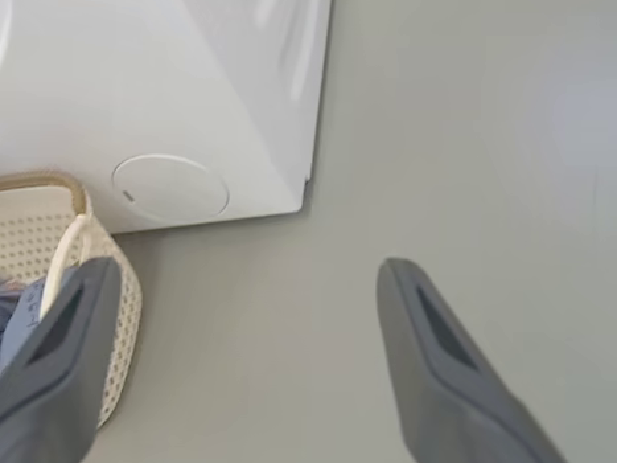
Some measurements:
Is it the case that point [32, 228] lies farther from the camera than point [448, 277]? (Y/N)
Answer: Y.
If I'm looking through this camera, how far away is point [225, 238]? (Unit: centimetres) Number only.
Answer: 63
Is point [521, 28] less than 30 cm away from where the picture was taken? (Y/N)
Answer: N.
distance camera point [255, 197]
(Unit: centimetres) Number only.
Answer: 56
Please report the distance between the lens and point [304, 212]. (Unit: centimetres) Number only.
Answer: 61
What distance separates point [599, 363] from the camera? (Unit: centimetres) Number only.
Answer: 46
